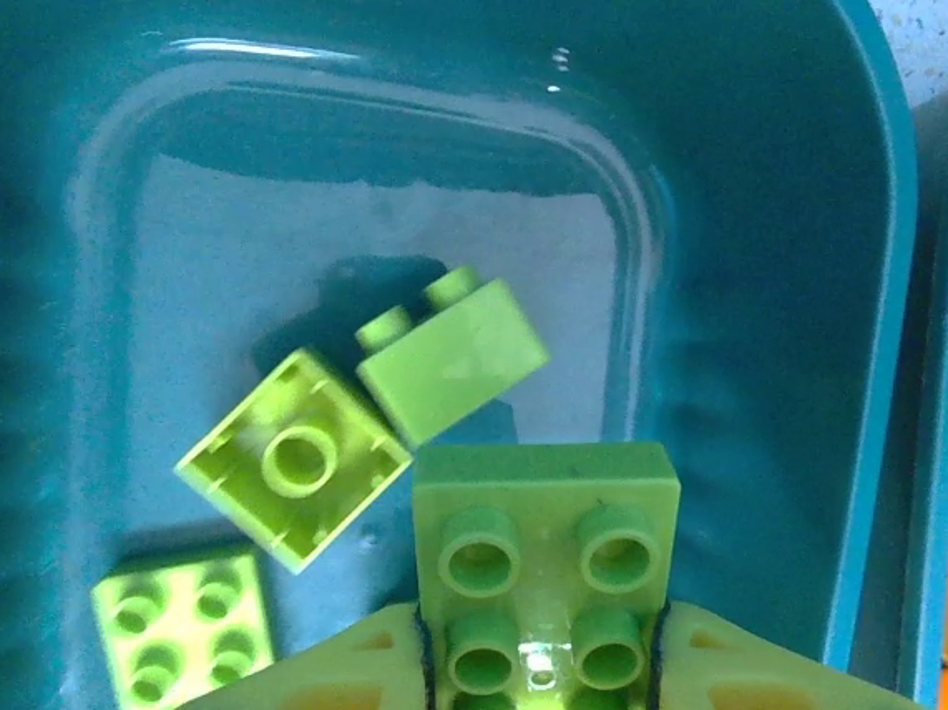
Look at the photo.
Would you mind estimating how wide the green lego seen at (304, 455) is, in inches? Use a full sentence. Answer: The true width of the green lego seen at (304, 455) is 1.4 in.
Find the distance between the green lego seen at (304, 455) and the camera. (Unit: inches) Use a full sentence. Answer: In camera coordinates, the green lego seen at (304, 455) has a depth of 5.3 in.
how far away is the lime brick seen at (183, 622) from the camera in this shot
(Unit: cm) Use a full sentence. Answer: The lime brick seen at (183, 622) sits 14.1 cm from the camera.
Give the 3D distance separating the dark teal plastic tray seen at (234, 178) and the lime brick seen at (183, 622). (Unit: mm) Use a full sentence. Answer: The distance separating the dark teal plastic tray seen at (234, 178) and the lime brick seen at (183, 622) is roughly 97 mm.
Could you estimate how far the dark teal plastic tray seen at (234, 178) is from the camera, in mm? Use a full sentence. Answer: The camera is separated from the dark teal plastic tray seen at (234, 178) by 139 mm.
